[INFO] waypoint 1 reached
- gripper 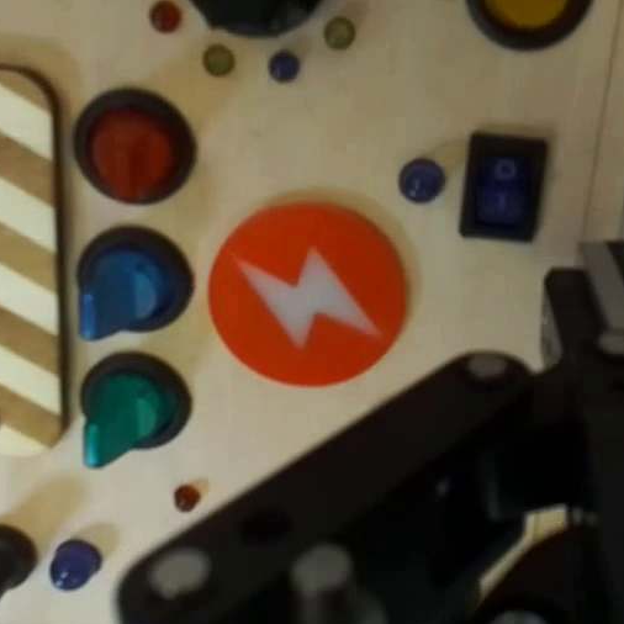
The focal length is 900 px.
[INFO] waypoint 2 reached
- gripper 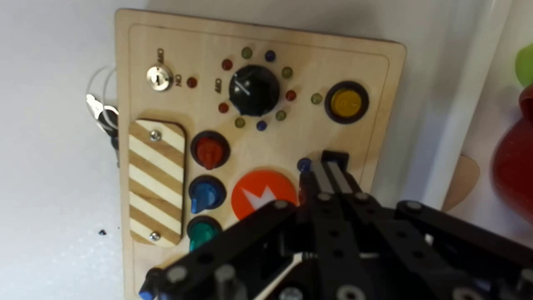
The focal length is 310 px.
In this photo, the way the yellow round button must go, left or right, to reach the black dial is left.
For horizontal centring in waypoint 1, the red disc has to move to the right.
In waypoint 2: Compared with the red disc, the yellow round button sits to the right in the photo.
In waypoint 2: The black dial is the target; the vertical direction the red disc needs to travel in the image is up.
